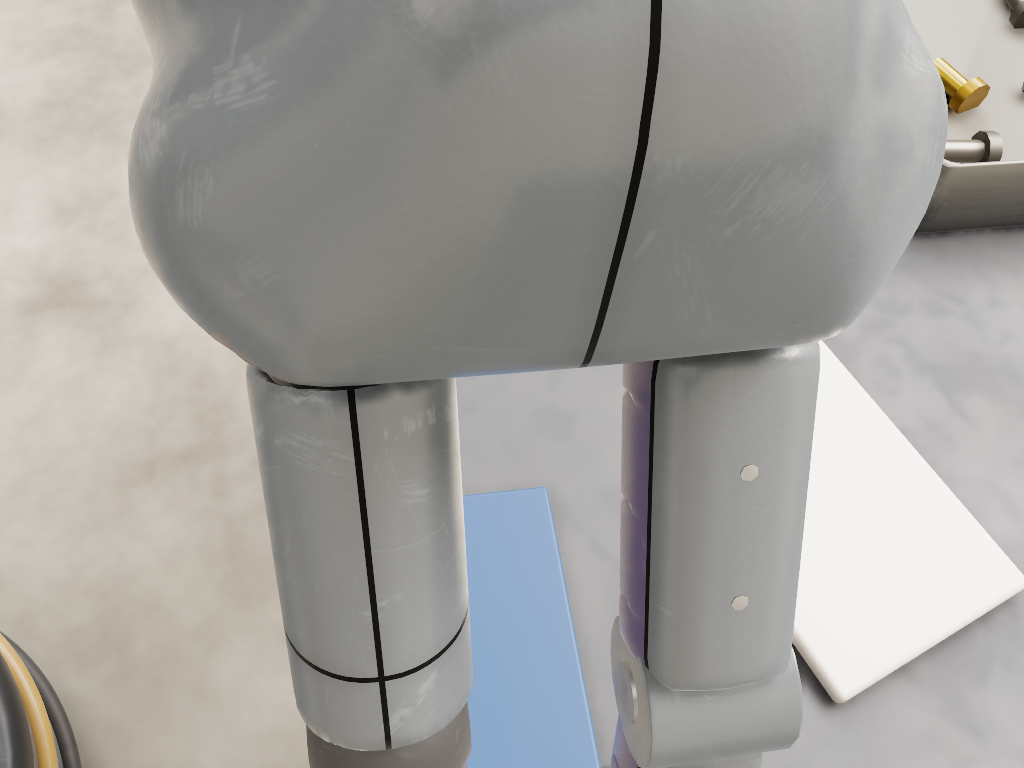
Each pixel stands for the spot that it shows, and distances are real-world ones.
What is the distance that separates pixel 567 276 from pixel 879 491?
1.142 ft

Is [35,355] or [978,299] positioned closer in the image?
[978,299]

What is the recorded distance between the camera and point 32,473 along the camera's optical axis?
1230 mm

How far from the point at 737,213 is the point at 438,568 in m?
0.057

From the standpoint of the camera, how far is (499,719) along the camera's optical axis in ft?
1.063

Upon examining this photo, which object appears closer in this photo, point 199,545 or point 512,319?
point 512,319

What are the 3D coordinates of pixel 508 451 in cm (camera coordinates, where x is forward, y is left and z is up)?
(38.9, 0.1, -2.9)

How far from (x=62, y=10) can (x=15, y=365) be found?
82.2cm

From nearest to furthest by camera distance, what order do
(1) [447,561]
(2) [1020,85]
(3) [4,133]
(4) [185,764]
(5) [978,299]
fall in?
(1) [447,561], (5) [978,299], (2) [1020,85], (4) [185,764], (3) [4,133]

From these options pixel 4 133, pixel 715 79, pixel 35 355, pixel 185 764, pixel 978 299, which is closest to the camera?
pixel 715 79

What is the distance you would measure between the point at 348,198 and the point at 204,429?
50.76 inches

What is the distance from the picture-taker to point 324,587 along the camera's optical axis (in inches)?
4.05

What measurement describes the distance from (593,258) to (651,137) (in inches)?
0.46

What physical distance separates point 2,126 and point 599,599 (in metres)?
1.606

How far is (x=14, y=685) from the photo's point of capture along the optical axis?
86.0 centimetres

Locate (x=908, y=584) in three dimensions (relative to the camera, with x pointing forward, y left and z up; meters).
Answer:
(0.361, -0.156, -0.079)

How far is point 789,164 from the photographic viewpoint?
0.218 feet

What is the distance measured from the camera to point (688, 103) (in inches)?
2.37

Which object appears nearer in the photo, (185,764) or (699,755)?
(699,755)

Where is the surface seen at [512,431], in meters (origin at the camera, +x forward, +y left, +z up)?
(0.395, 0.000, -0.021)

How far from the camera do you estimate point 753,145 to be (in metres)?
0.064

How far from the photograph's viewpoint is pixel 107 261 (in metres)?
1.431

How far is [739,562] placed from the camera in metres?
0.110
